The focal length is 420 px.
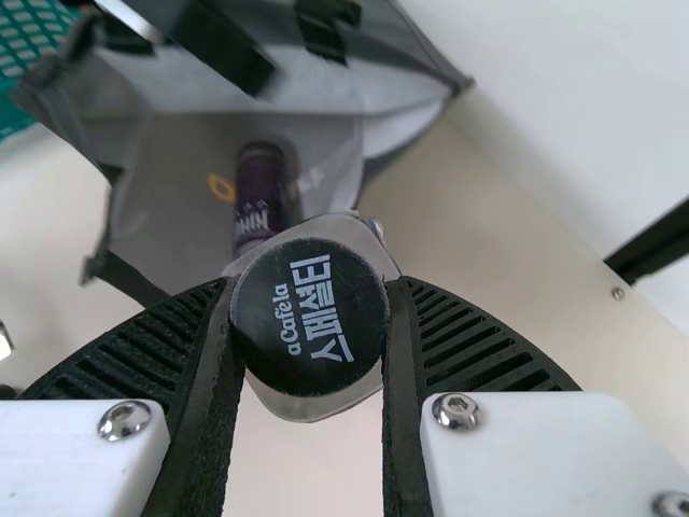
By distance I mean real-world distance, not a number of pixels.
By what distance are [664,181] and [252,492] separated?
0.457m

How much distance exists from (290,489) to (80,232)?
35.9 centimetres

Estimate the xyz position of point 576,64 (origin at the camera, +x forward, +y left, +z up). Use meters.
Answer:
(0.373, -0.206, 0.173)

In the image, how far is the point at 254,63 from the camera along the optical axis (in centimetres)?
23.6

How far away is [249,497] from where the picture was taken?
0.371m

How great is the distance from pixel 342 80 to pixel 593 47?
242 millimetres

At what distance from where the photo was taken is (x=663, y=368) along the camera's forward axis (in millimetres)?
425

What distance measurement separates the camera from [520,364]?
82 mm

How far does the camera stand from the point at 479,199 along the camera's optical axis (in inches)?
19.83

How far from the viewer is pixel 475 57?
46.1 centimetres

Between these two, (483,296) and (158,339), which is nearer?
(158,339)

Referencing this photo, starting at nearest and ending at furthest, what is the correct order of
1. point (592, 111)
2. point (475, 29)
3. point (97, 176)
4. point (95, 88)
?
point (95, 88) < point (592, 111) < point (475, 29) < point (97, 176)

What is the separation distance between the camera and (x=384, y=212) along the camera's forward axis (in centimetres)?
49.4

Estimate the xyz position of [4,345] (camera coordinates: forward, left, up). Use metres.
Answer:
(0.422, 0.343, -0.088)

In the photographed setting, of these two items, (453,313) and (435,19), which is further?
(435,19)

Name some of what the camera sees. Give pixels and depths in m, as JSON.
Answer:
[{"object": "teal basket", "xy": [27, 49], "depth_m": 0.639}, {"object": "black cap", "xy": [309, 316], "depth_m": 0.098}]

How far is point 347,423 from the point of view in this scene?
0.398m

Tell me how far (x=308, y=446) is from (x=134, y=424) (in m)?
0.361
